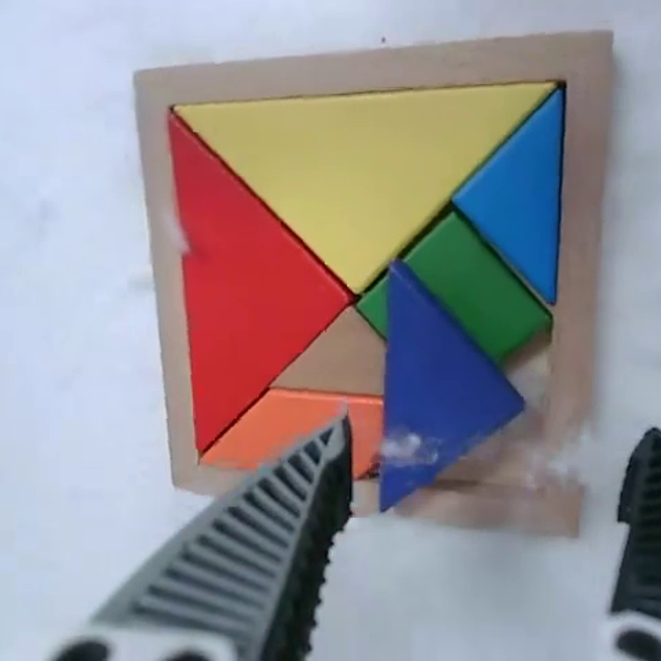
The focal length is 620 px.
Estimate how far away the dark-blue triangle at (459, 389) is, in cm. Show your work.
Real span ≈ 3.4 cm
Edges: (384, 385), (518, 393)
Span in the image = √((518 − 384)² + (393 − 385)²) = 134 px
Distance from the camera = focal length × real span / span in the image = 620 × 3.4 / 134 = 15.7 cm
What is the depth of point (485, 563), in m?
0.178
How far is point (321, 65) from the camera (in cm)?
15.4
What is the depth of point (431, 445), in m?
0.159
